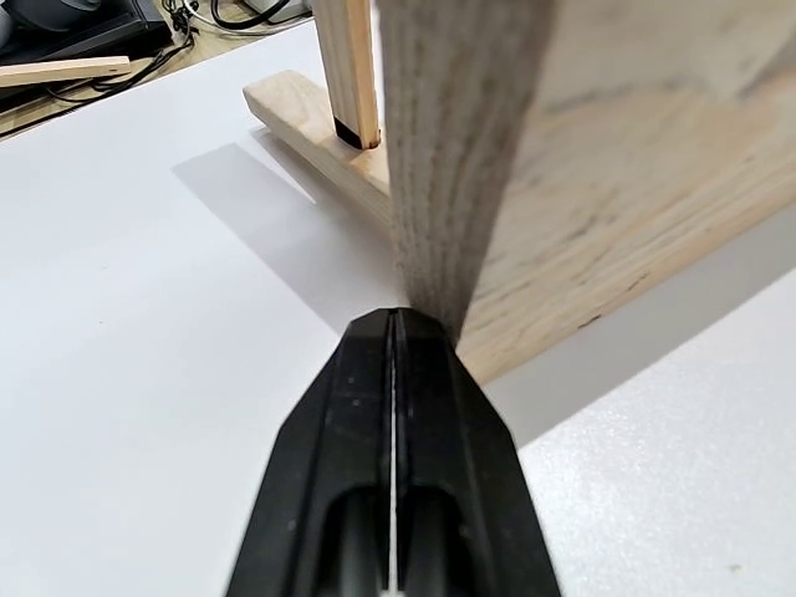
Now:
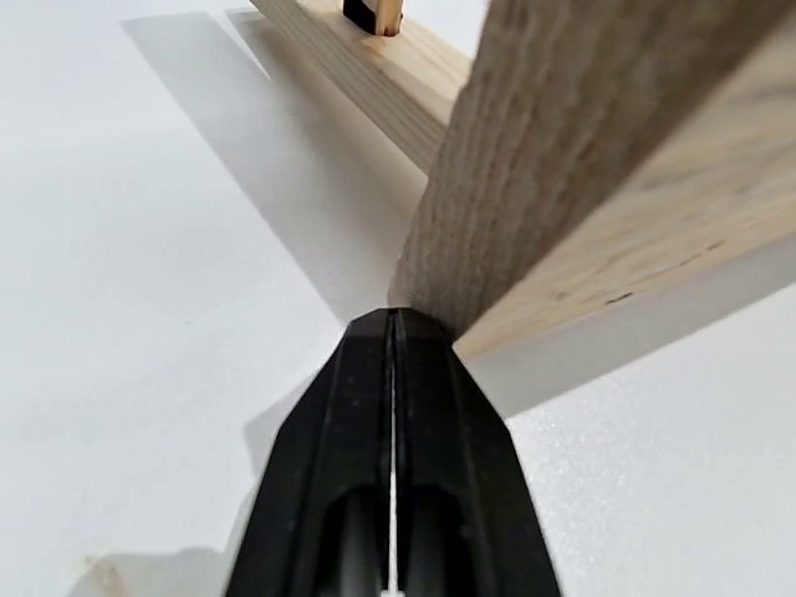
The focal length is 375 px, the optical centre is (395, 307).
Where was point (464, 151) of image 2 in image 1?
moved
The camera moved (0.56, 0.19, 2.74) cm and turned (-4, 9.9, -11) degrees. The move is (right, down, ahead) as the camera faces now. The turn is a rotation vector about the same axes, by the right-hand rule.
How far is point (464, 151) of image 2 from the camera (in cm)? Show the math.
Same point in image 1: it moved, so can't triangulate
Estimated depth ≈ 6.1 cm
